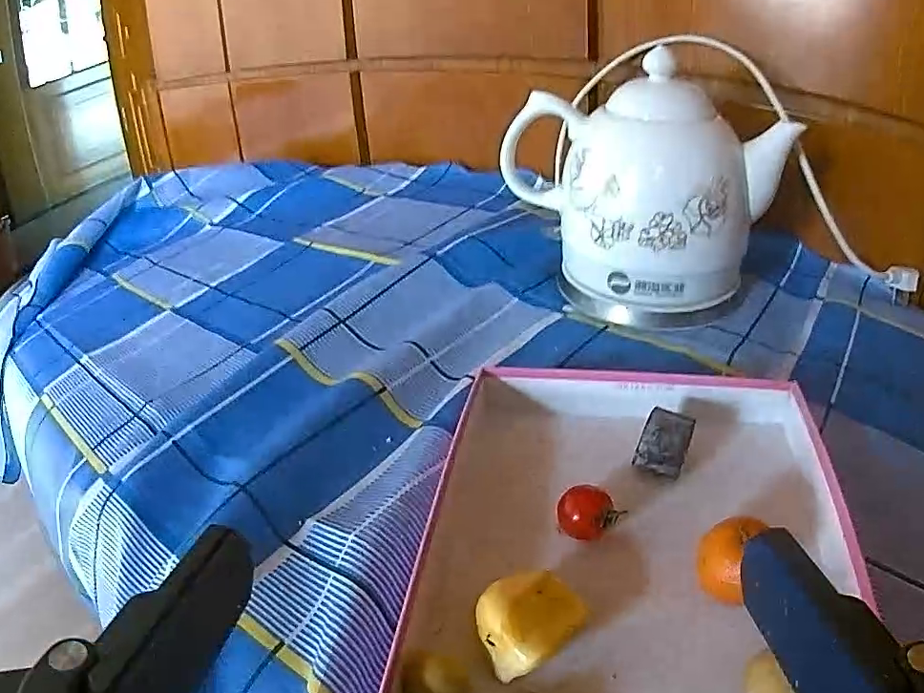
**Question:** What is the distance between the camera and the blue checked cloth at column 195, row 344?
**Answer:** 44.5cm.

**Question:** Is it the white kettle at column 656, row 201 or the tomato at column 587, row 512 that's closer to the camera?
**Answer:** The tomato.

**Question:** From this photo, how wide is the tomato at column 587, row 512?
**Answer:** 2.7cm.

